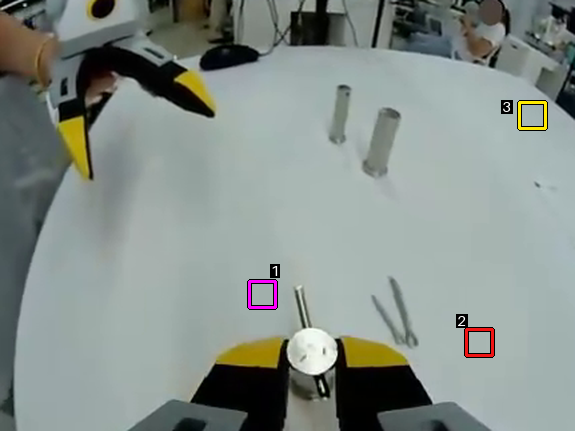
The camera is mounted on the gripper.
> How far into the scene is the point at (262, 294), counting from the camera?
0.183 m
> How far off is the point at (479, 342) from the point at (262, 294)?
0.159 m
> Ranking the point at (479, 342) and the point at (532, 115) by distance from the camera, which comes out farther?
the point at (532, 115)
